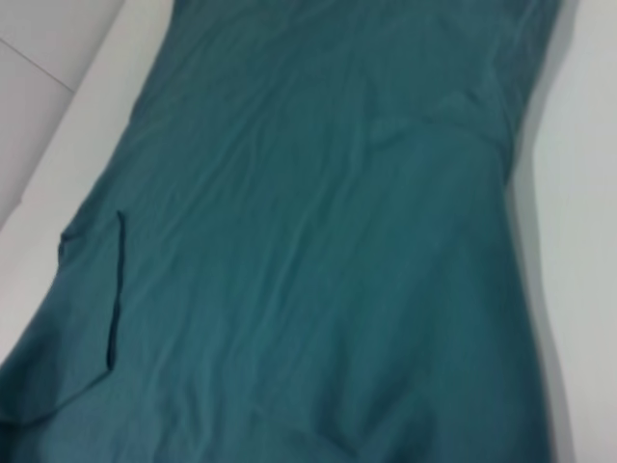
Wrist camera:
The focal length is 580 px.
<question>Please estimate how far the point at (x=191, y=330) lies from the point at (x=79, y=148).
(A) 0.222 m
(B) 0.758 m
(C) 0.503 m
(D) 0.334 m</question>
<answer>C</answer>
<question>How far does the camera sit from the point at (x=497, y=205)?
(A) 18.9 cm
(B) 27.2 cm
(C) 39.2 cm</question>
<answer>B</answer>
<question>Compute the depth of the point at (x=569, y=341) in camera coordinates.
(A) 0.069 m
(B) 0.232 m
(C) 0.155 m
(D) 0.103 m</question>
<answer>B</answer>
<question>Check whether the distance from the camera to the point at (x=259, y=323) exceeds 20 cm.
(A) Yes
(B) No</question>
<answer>A</answer>
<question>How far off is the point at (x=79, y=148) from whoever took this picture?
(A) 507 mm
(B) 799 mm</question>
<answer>B</answer>
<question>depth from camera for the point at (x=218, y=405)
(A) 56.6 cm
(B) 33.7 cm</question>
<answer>B</answer>
